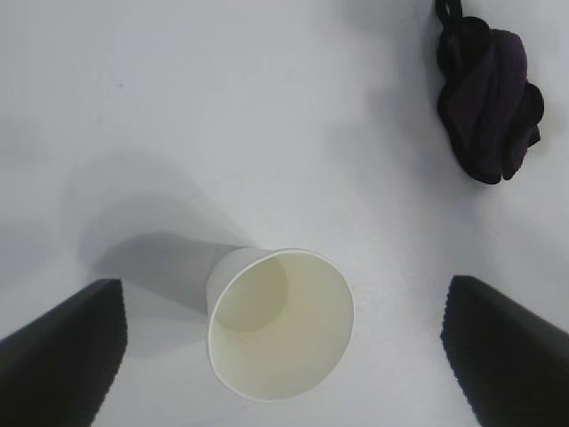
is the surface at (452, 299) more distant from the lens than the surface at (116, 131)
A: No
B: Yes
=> A
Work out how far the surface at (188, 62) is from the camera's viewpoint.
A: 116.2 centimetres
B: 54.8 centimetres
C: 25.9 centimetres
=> C
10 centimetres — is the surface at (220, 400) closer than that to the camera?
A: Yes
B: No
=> B
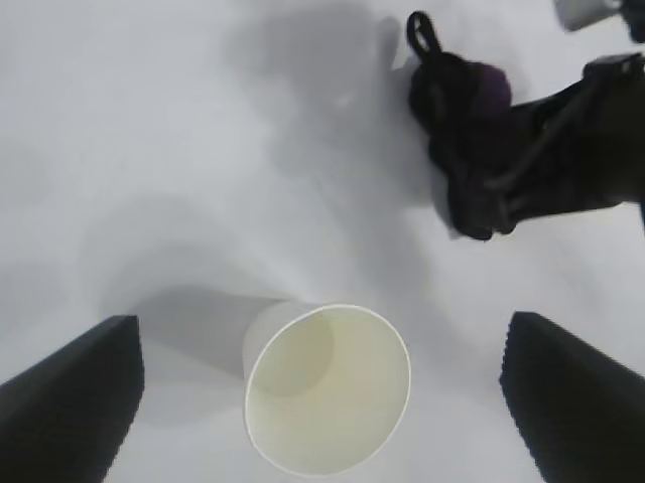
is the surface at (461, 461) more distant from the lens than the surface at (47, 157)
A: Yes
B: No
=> A
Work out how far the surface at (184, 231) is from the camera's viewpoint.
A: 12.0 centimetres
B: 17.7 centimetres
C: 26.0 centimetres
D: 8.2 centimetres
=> C
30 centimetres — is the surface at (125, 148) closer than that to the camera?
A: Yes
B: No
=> A
